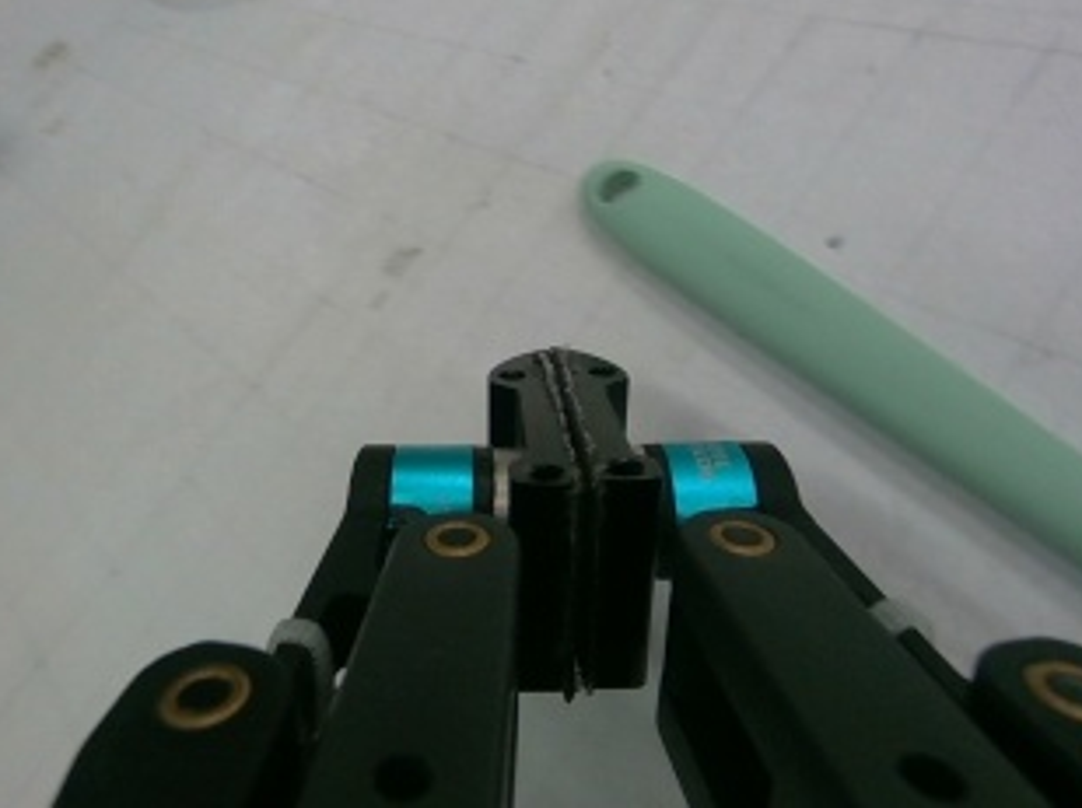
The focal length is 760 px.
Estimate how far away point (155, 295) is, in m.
0.197
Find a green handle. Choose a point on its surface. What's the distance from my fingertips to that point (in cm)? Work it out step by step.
Where the fingertips would meet: pixel (533, 431), depth ≈ 11.2 cm
Green handle: pixel (880, 376), depth ≈ 10.1 cm
Forward = object depth - fingertip depth = 10.1 - 11.2 = -1.1 cm
Right of the fingertips ≈ 4.6 cm
Down from the fingertips ≈ -0.8 cm
Straight-line distance = √(forward² + right² + down²) = √((-1.1)² + 4.6² + (-0.8)²) = 4.8 cm
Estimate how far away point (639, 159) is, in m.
0.144
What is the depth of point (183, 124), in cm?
23.1
